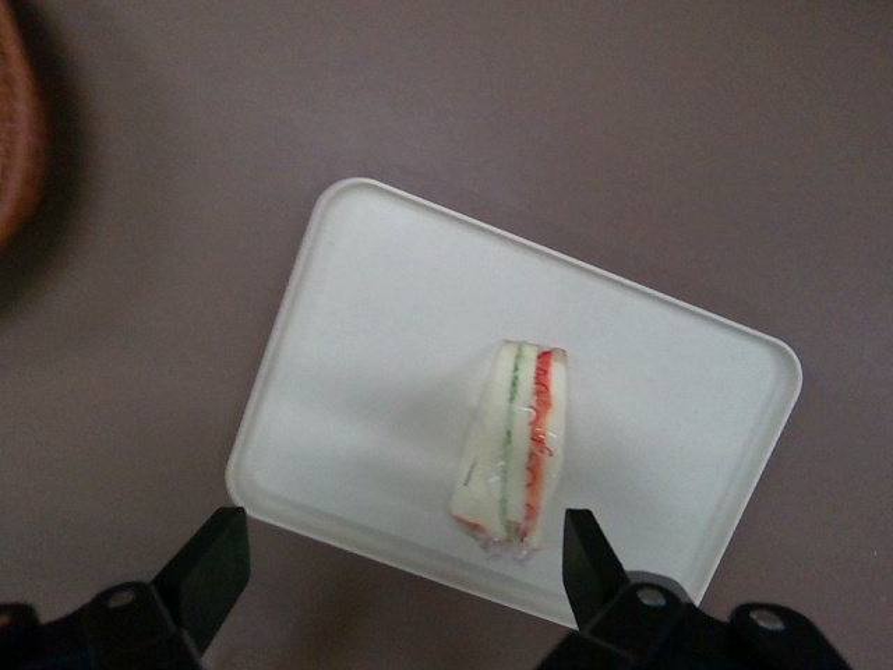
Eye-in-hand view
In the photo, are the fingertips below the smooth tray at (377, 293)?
yes
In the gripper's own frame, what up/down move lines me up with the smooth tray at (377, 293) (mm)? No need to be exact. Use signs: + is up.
48
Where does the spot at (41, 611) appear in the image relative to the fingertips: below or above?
below
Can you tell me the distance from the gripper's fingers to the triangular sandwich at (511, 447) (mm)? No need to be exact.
217
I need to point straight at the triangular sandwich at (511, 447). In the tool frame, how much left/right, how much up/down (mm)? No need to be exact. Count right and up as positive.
[55, -54]
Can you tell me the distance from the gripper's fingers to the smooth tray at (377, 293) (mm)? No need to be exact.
247
